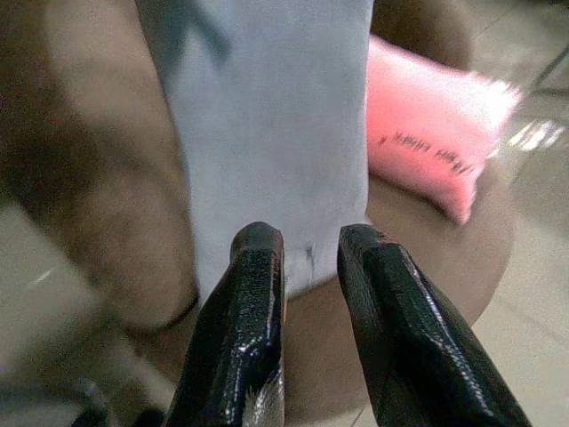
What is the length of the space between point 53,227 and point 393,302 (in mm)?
335

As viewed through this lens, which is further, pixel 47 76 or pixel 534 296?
pixel 534 296

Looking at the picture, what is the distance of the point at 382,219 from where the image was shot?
551mm

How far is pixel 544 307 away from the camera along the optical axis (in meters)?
0.899

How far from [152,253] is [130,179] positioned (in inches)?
3.08

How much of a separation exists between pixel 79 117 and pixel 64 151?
0.039 m

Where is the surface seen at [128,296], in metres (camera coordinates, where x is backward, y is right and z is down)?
(-0.369, -0.159, 0.088)

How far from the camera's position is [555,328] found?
86.5 cm

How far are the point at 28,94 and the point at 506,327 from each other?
1002mm

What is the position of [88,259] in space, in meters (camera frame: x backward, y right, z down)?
(-0.330, -0.179, 0.045)

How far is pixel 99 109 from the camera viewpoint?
0.363 m

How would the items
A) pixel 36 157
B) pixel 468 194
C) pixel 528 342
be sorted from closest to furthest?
pixel 36 157
pixel 468 194
pixel 528 342

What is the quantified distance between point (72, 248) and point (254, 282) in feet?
1.038

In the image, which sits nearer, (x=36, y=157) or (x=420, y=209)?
(x=36, y=157)

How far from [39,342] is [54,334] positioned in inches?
1.32

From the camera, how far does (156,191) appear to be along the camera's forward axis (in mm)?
386

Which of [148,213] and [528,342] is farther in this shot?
[528,342]

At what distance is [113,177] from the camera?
0.342 meters

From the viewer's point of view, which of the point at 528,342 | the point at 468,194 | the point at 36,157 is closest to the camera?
the point at 36,157

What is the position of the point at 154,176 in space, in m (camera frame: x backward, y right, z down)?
(-0.392, -0.141, -0.036)

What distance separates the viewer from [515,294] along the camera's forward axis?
3.005 feet

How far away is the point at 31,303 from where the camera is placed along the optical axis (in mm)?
859

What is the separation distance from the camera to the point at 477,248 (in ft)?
1.797
